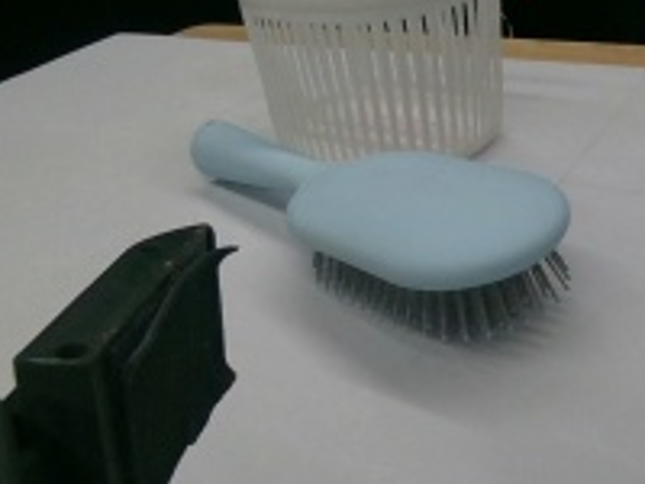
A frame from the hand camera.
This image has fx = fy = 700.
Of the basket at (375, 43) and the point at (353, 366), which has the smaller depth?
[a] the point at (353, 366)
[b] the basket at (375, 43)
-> [a] the point at (353, 366)
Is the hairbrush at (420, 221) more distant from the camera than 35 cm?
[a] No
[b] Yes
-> [a] No
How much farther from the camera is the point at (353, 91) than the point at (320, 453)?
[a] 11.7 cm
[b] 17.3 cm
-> [a] 11.7 cm
